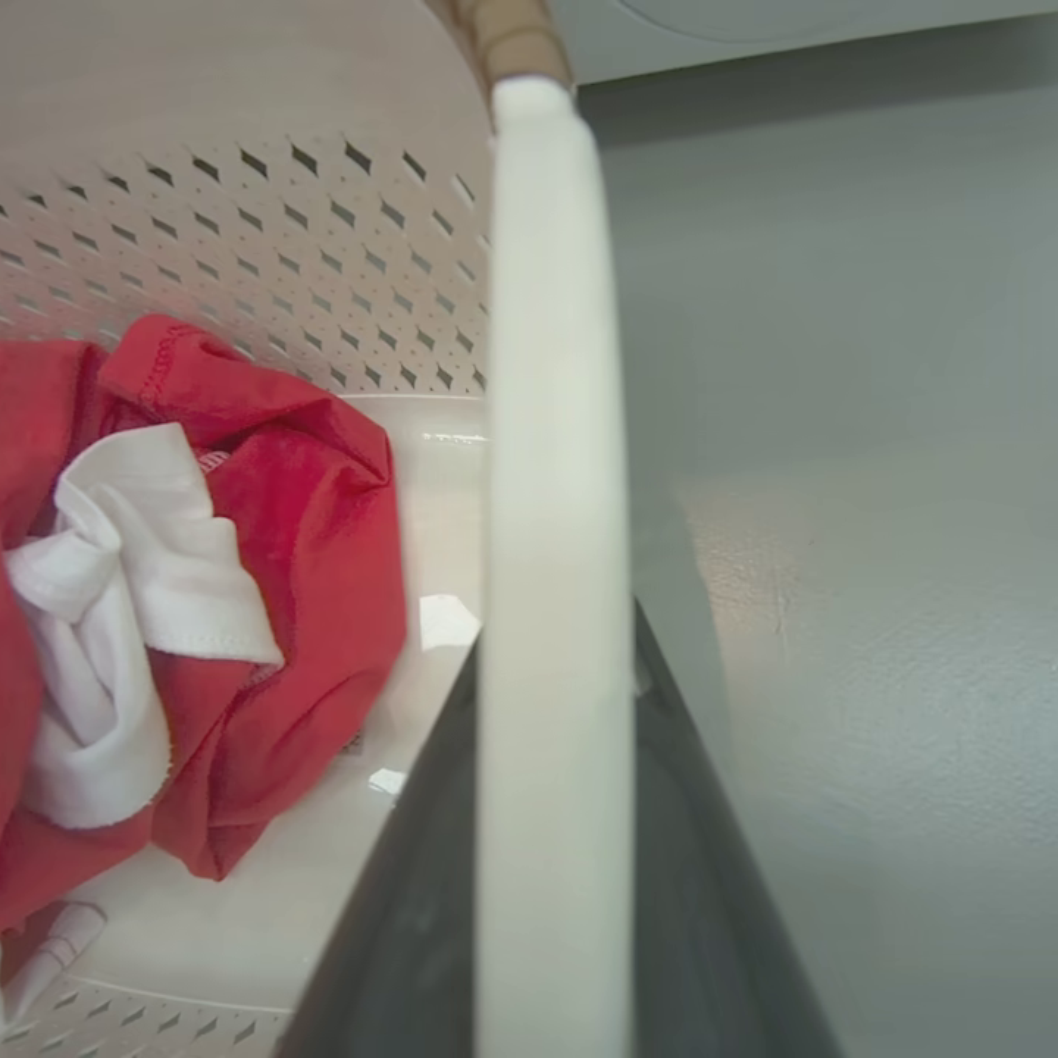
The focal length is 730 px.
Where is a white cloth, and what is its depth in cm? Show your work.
Position in the image: (135, 582)
Opposite edges: (130, 431), (157, 791)
Apparent size = sqrt((157 - 130)^2 + (791 - 431)^2) = 361 px
Actual size: about 8.5 cm
Depth = focal length * actual size / apparent size = 730 * 8.5 / 361 = 17.2 cm
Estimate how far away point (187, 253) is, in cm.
17.9
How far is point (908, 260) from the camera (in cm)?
20.6
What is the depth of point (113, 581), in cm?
15.8
